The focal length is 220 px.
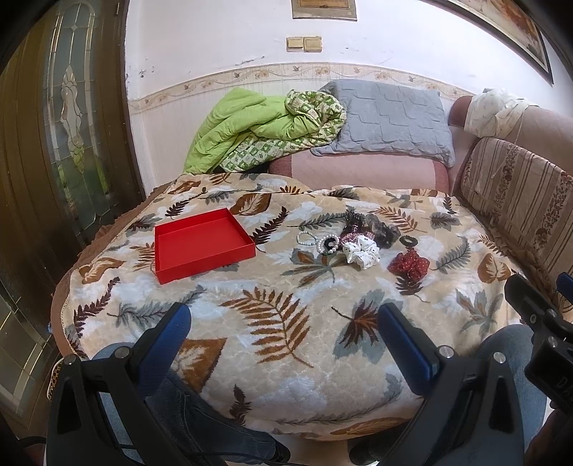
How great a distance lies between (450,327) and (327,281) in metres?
0.260

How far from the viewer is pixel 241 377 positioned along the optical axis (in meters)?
0.273

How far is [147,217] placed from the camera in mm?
692

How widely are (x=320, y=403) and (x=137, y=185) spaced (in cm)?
140.9

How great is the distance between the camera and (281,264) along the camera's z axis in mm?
488

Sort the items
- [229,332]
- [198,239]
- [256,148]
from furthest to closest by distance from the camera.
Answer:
[256,148] → [198,239] → [229,332]

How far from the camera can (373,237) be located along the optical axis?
509 millimetres

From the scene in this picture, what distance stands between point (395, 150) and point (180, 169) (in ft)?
3.811

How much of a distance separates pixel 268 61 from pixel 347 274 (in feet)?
3.423

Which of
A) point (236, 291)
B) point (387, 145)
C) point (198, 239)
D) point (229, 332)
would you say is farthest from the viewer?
point (387, 145)

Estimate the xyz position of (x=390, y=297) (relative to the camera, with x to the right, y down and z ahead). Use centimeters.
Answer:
(20.0, 10.7, 37.6)

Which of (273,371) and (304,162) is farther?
(304,162)

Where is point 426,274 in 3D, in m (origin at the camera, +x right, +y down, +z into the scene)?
(0.315, 0.075, 0.413)

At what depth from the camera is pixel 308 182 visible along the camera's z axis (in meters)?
0.831

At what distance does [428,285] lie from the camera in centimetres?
38.3

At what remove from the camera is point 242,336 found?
1.073ft

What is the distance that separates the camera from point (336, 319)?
13.28 inches

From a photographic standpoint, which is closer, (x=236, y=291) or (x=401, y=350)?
(x=401, y=350)

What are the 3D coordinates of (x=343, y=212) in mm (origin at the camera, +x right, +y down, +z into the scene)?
(186, -93, 683)

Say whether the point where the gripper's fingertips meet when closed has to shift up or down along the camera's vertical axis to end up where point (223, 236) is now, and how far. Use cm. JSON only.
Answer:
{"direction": "up", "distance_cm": 4.8}

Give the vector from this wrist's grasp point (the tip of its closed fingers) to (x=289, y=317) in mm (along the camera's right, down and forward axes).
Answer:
(9, 93, 225)

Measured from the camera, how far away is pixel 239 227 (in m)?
0.584

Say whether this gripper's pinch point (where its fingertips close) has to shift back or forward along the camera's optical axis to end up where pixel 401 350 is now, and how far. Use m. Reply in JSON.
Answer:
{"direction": "back", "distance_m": 0.052}

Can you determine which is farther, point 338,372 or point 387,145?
point 387,145

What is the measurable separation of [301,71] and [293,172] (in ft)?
1.807

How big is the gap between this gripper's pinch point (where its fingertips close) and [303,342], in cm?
22.1

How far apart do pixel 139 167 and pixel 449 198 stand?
1661 millimetres
